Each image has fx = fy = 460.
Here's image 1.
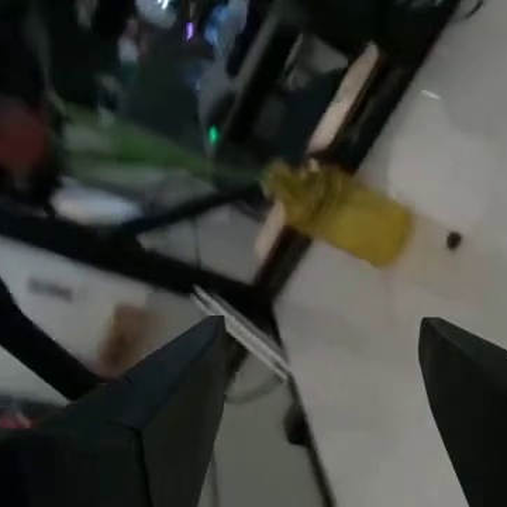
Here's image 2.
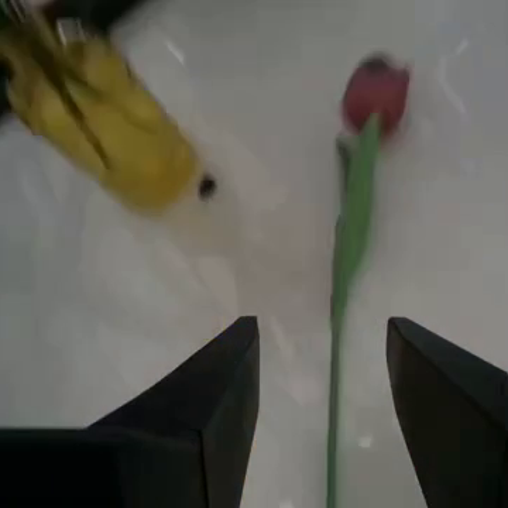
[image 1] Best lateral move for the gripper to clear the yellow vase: left.
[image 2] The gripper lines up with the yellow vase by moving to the left.
